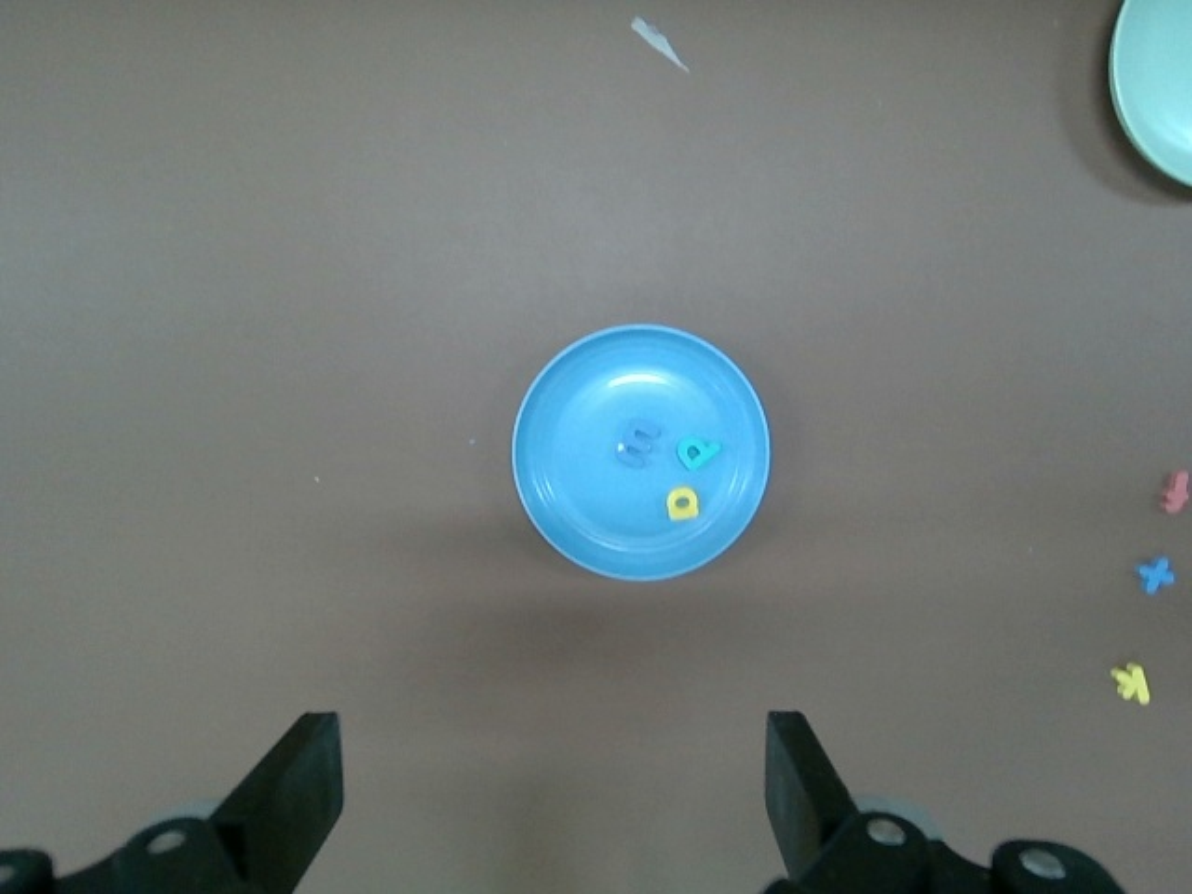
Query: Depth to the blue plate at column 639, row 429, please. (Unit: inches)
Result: About 22.3 inches from the camera.
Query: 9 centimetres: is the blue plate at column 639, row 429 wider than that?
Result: yes
